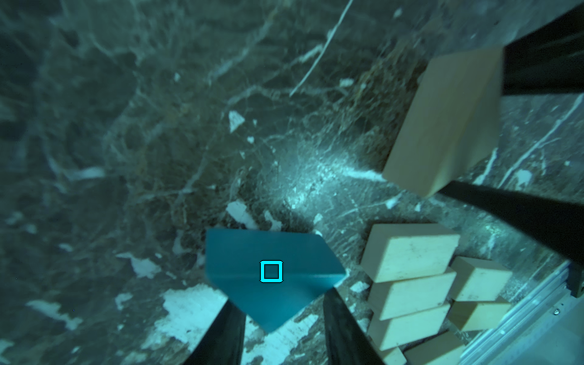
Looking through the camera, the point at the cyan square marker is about 7.2 cm away.
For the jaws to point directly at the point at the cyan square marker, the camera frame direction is up.
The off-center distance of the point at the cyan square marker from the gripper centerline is 0.5 cm to the left.
